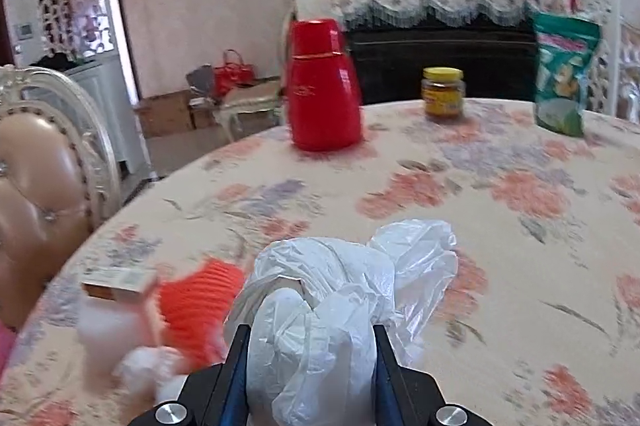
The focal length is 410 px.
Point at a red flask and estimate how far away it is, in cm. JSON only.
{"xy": [323, 90], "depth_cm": 66.7}
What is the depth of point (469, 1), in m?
2.074
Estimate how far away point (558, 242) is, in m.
0.406
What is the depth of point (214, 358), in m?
0.277
